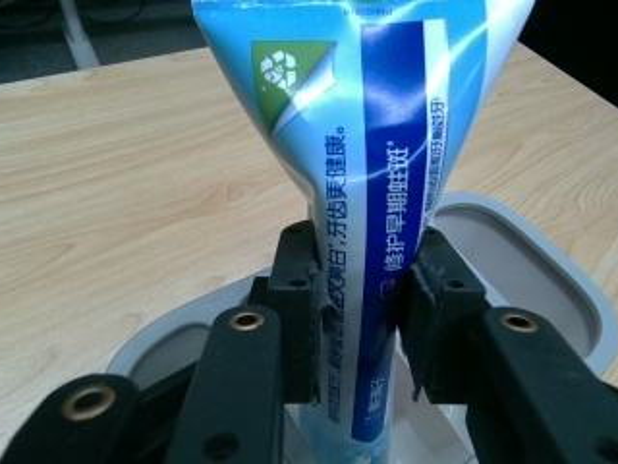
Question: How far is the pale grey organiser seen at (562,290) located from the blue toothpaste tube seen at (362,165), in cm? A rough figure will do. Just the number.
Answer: 11

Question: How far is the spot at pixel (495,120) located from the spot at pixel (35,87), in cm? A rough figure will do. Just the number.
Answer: 40

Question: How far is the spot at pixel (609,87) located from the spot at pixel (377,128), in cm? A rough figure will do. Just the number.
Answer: 74

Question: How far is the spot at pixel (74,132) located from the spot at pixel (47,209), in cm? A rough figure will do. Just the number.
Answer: 7

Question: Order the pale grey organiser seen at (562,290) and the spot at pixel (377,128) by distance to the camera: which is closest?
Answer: spot at pixel (377,128)

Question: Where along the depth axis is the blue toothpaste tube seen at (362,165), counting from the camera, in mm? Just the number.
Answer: 76

